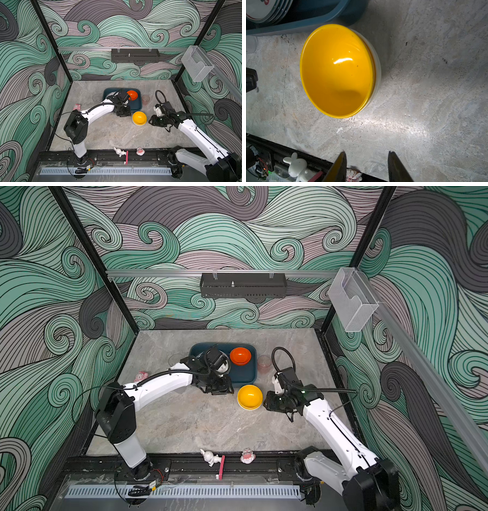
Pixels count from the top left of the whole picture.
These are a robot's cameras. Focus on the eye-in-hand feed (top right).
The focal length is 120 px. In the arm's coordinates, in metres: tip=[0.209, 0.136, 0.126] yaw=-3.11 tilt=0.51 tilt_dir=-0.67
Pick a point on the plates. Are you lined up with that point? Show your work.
Plates: at (258, 4)
Spot straight below the gripper: (392, 112)
Error right in the picture ≈ -0.289 m
Error up in the picture ≈ 0.203 m
Picture right, in the arm's axes = (cos(yaw), sin(yaw)) = (cos(-3.11), sin(-3.11)) = (-1.000, -0.032)
Picture up, in the arm's axes = (-sin(yaw), cos(yaw)) = (0.032, -1.000)
Move = error right * picture right + error up * picture up = -0.289 * (-1.000, -0.032) + 0.203 * (0.032, -1.000) = (0.295, -0.194) m
New position = tip + move = (0.209, 0.136) + (0.295, -0.194) = (0.504, -0.058) m
Length of the move = sqrt(0.295^2 + (-0.194)^2) = 0.353 m
Lined up (within 0.02 m)? 0.353 >= 0.02, so no
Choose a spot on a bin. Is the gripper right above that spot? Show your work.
Bin: at (277, 28)
Spot straight below the gripper: (392, 112)
Error right in the picture ≈ -0.166 m
Error up in the picture ≈ 0.129 m
Picture right, in the arm's axes = (cos(yaw), sin(yaw)) = (cos(-3.11), sin(-3.11)) = (-1.000, -0.032)
Picture up, in the arm's axes = (-sin(yaw), cos(yaw)) = (0.032, -1.000)
Move = error right * picture right + error up * picture up = -0.166 * (-1.000, -0.032) + 0.129 * (0.032, -1.000) = (0.170, -0.124) m
New position = tip + move = (0.209, 0.136) + (0.170, -0.124) = (0.379, 0.012) m
Length of the move = sqrt(0.170^2 + (-0.124)^2) = 0.210 m
Lined up (within 0.02 m)? 0.210 >= 0.02, so no
